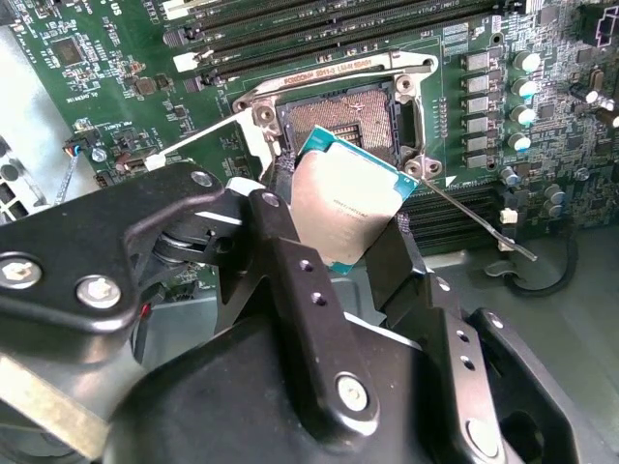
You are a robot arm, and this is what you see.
How far off is point <610, 238> from the cpu at <343, 198>? Roughly is fine. Say it as you would aloud.
nineteen centimetres
Judge whether the cpu at <343, 198> lies more than 11 centimetres away from the camera.
yes
farther from camera: point <610, 238> or point <475, 418>?
point <610, 238>
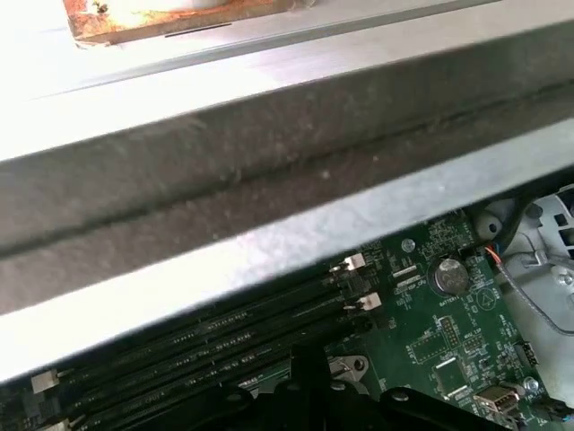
How far off is point <305, 409> from the case wall at <270, 180>? Roughly is fine. Say it as you would aloud.
eight centimetres
Judge whether point <100, 122> lies more than 15 centimetres away from the camera.
yes
farther from camera: point <466, 394> or the case wall at <270, 180>?
point <466, 394>
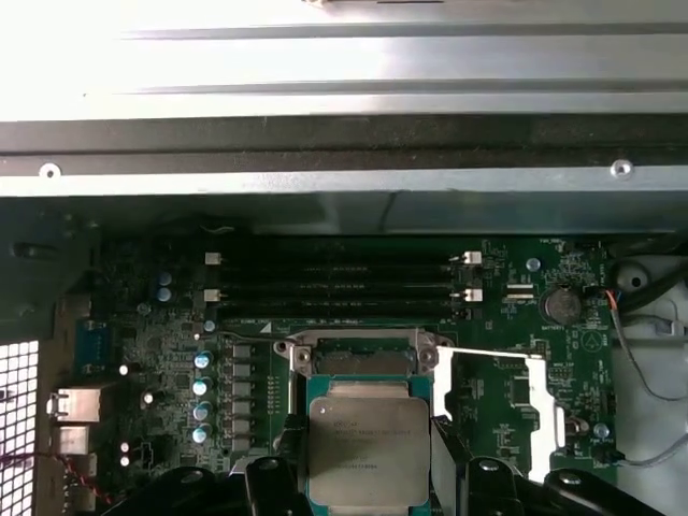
How far off is the case wall at <344, 183> from point <621, 281>? Roughly is fine. Say it as you would aloud.
twenty-three centimetres
Judge whether point <393, 314> lies more than 40 centimetres away from the camera.
no
farther from camera: point <663, 446> or the cpu at <370, 439>?
point <663, 446>
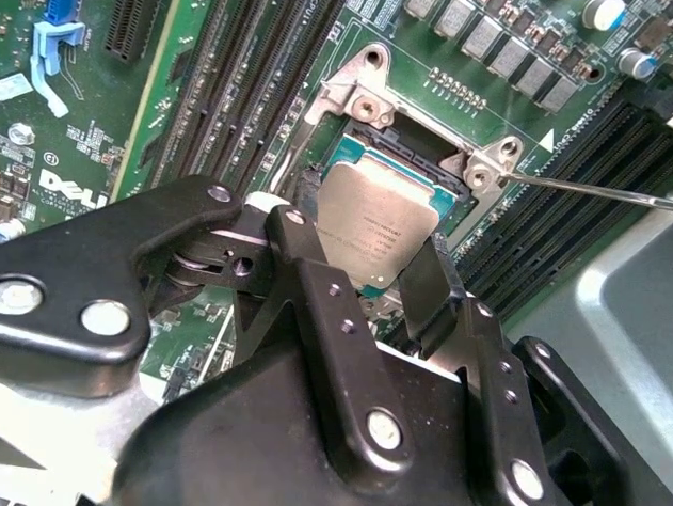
How far off is the thin locking lever at <592, 189> from the cpu at <379, 205>? Roughly is fine. Say it as you would aloud.
six centimetres
Judge whether the cpu at <379, 205> lies more than 8 centimetres away from the camera.
yes
farther from camera: point <518, 119> or point <514, 243>?
point <514, 243>
